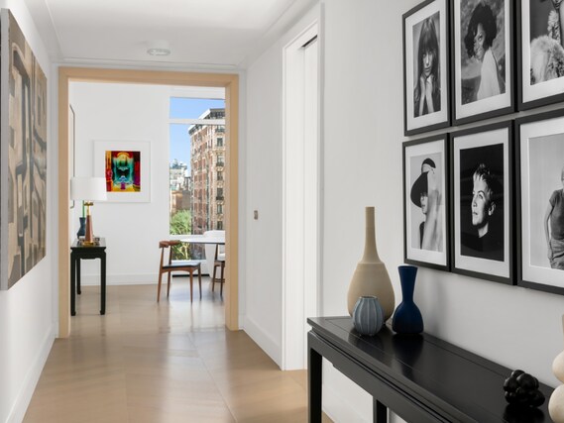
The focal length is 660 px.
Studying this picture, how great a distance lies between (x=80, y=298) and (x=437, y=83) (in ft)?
21.5

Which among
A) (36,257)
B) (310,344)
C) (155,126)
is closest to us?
(310,344)

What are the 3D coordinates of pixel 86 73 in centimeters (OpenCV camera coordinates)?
(-181, -128, 614)

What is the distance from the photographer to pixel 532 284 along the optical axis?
1.95 metres

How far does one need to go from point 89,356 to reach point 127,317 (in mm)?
1629

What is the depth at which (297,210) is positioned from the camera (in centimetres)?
505

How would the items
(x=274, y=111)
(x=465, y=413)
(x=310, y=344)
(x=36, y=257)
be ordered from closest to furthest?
(x=465, y=413) → (x=310, y=344) → (x=36, y=257) → (x=274, y=111)

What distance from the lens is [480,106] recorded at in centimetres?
223

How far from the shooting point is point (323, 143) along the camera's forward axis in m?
3.98

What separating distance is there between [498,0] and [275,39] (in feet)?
10.6

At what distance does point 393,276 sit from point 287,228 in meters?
2.08

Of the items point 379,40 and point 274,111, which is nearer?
point 379,40

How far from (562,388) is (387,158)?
1.65 m

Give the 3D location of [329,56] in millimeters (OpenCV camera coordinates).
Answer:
(280, -909, 3865)

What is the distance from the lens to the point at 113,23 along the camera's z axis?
15.8ft

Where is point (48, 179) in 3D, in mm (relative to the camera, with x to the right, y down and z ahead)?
(-2007, -272, 5688)

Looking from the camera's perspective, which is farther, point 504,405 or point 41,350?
point 41,350

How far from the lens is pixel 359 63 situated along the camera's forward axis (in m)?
3.38

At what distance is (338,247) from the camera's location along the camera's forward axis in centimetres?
373

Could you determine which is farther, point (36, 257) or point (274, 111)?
point (274, 111)

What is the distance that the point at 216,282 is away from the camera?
9236 millimetres

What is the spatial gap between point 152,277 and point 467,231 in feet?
25.3

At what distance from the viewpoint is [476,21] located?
224 cm
